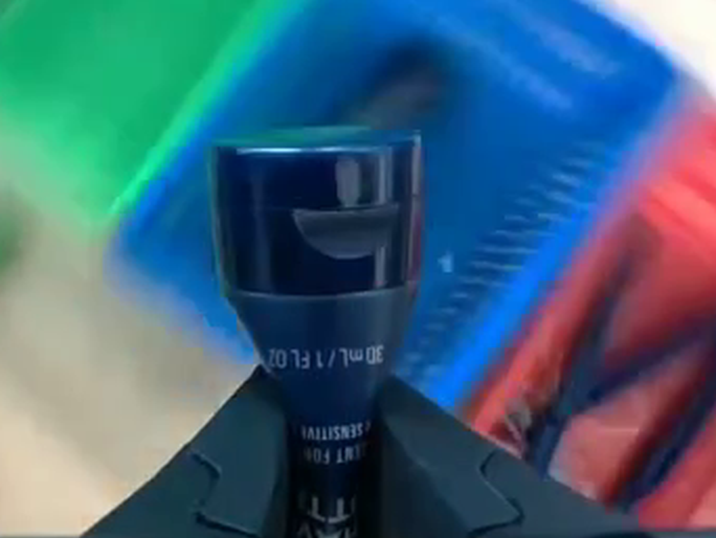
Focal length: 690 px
Can you tell me the distance from the gripper's fingers to the dark blue tube? [centimeters] Just the number.
4.5
Can you tell me the distance from the gripper's fingers to the blue bin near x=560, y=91? [centimeters] Just the number.
17.9
